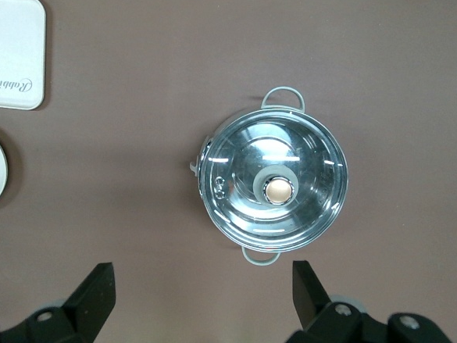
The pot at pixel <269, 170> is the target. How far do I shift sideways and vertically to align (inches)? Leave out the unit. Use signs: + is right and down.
[+3.3, -0.2]
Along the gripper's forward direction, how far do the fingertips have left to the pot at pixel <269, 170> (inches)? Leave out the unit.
11.7
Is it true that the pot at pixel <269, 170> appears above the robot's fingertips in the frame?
yes
